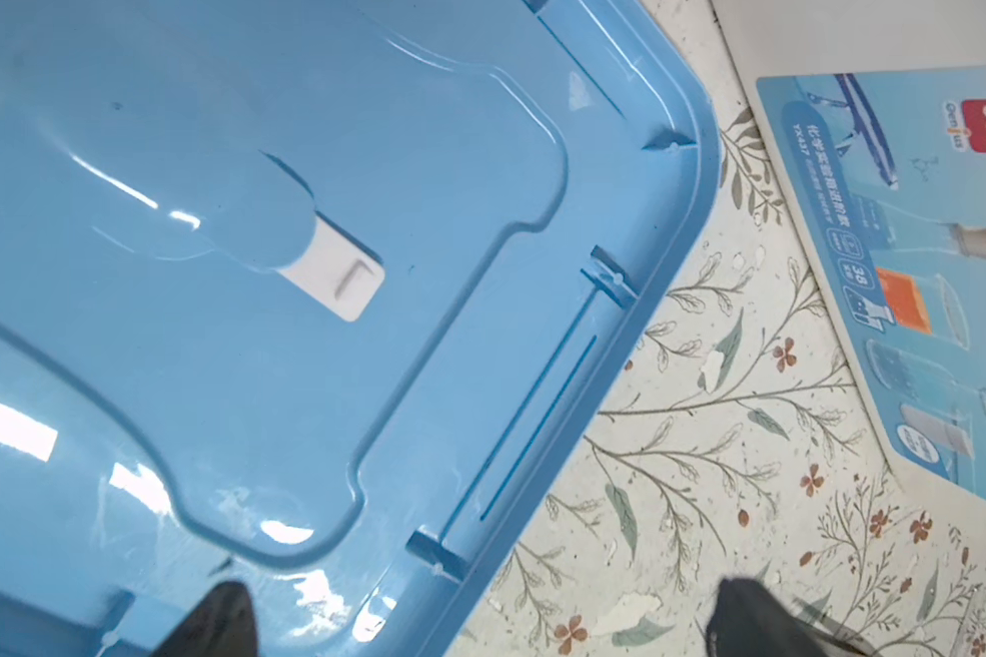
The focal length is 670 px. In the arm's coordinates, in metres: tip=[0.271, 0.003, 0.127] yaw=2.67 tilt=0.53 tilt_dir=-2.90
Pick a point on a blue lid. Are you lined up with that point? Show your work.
Blue lid: at (55, 110)
Going straight down, the gripper lands at: (326, 366)
Offset right in the image: about -0.063 m
Offset up in the image: about 0.070 m
Image right, in the arm's axes = (cos(yaw), sin(yaw)) = (cos(2.67), sin(2.67)) = (-0.891, 0.454)
Image up, in the arm's axes = (-sin(yaw), cos(yaw)) = (-0.454, -0.891)
Move = offset right * image right + offset up * image up = -0.063 * (-0.891, 0.454) + 0.070 * (-0.454, -0.891) = (0.024, -0.091) m
Target = tip + move = (0.271, 0.003) + (0.024, -0.091) = (0.295, -0.088) m
Distance to move = sqrt(0.024^2 + (-0.091)^2) = 0.094 m
Lined up (within 0.02 m)? 0.094 >= 0.02, so no
